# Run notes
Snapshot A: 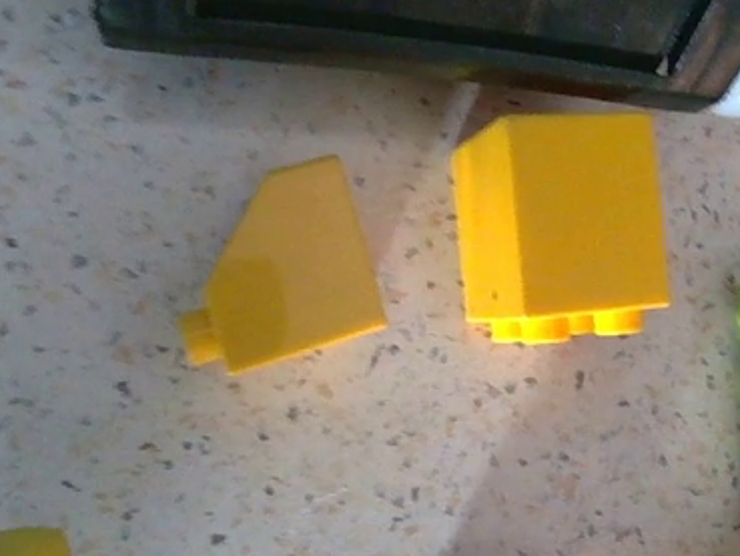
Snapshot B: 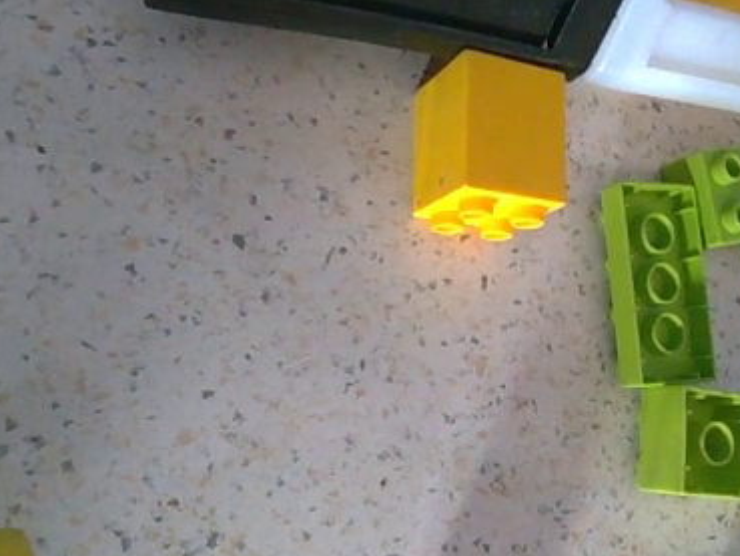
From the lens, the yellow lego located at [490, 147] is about 20.2 cm away.
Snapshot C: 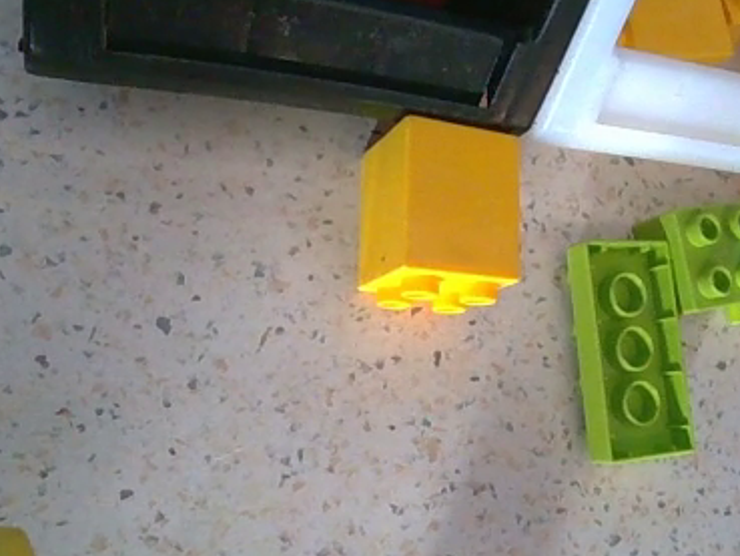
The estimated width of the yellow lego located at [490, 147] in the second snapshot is 4.2 cm.
